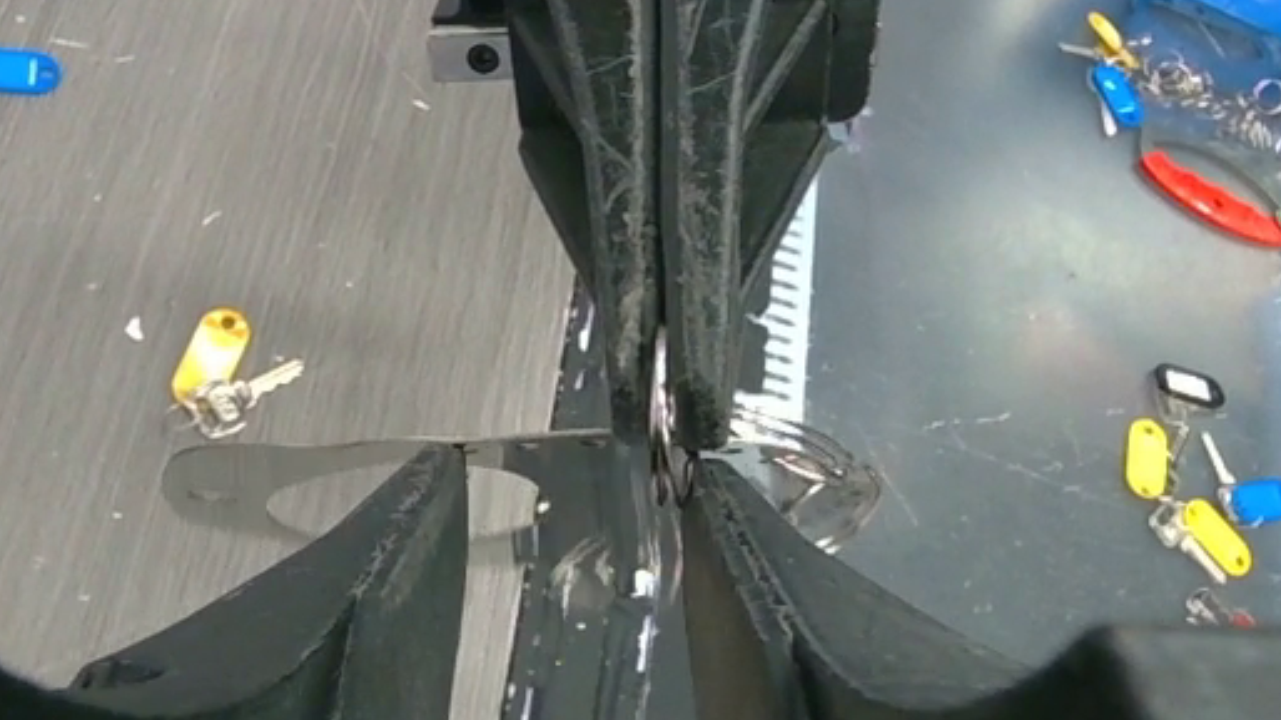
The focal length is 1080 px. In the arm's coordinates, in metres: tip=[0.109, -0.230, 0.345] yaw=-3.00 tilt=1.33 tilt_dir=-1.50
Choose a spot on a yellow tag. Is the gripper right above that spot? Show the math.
Yellow tag: pixel (215, 352)
Going straight down, the gripper lands at: (567, 462)
Error right in the image ≈ -0.077 m
Error up in the image ≈ 0.149 m
Image right, in the arm's axes = (cos(yaw), sin(yaw)) = (cos(-3.00), sin(-3.00)) = (-0.990, -0.141)
Image up, in the arm's axes = (-sin(yaw), cos(yaw)) = (0.141, -0.990)
Move = error right * image right + error up * image up = -0.077 * (-0.990, -0.141) + 0.149 * (0.141, -0.990) = (0.097, -0.137) m
New position = tip + move = (0.109, -0.230) + (0.097, -0.137) = (0.206, -0.367) m
Distance to move = sqrt(0.097^2 + (-0.137)^2) = 0.168 m
Lined up (within 0.02 m)? 0.168 >= 0.02, so no
